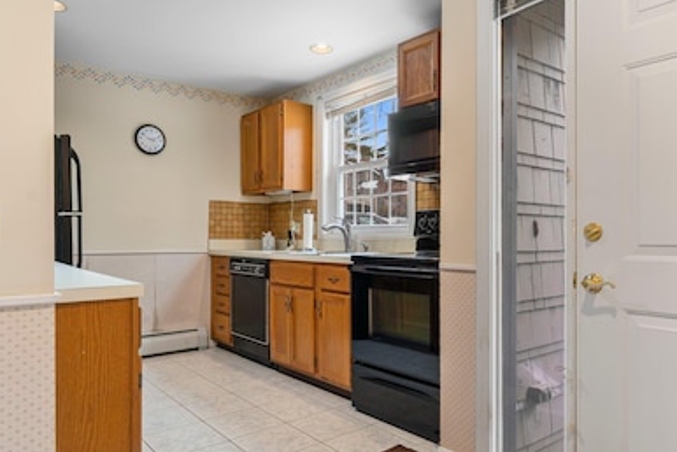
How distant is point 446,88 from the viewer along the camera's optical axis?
220 cm

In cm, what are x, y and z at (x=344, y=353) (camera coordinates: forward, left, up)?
(305, -4, -81)

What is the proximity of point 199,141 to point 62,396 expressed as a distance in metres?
3.48

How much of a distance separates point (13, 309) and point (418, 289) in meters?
1.81

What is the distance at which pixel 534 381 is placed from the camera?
2.14m

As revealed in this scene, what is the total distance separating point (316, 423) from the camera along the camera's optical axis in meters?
2.70

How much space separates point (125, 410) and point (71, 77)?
337 centimetres

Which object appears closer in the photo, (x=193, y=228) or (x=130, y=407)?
(x=130, y=407)

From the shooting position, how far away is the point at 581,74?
1715 mm

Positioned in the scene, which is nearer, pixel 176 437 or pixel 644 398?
pixel 644 398

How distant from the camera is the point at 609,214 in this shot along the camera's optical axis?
1.65 metres

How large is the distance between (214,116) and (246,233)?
120cm

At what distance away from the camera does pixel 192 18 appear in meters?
3.08

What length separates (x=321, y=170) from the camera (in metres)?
4.35

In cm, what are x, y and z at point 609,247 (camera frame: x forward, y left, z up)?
(165, -95, -8)

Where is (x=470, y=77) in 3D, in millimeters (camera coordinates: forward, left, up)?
(2090, -585, 652)

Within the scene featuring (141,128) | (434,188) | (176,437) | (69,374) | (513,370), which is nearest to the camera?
(69,374)

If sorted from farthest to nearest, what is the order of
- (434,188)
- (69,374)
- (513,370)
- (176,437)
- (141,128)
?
(141,128) → (434,188) → (176,437) → (513,370) → (69,374)

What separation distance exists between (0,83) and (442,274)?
1.78 metres

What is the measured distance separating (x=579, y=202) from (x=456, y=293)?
0.68 m

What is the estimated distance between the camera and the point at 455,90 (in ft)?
7.09

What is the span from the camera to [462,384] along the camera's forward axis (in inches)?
84.4

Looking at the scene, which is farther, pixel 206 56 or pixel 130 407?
pixel 206 56
